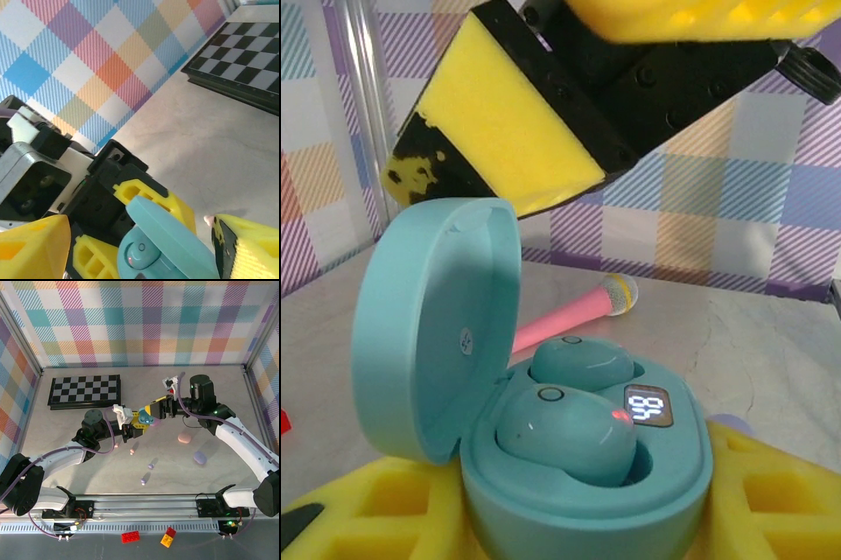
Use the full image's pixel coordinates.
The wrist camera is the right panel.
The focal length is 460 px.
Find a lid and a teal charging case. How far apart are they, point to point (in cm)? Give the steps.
Lid: at (421, 292), depth ≈ 5.3 cm
Teal charging case: at (569, 496), depth ≈ 5.6 cm
Gap in the image plane ≈ 3.0 cm
Depth gap = 5.6 − 5.3 = 0.3 cm
Distance = √(gap in the image plane² + depth gap²) = √(3.0² + 0.3²) = 3.0 cm
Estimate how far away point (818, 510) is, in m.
0.060
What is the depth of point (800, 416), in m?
0.428
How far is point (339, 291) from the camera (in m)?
0.618
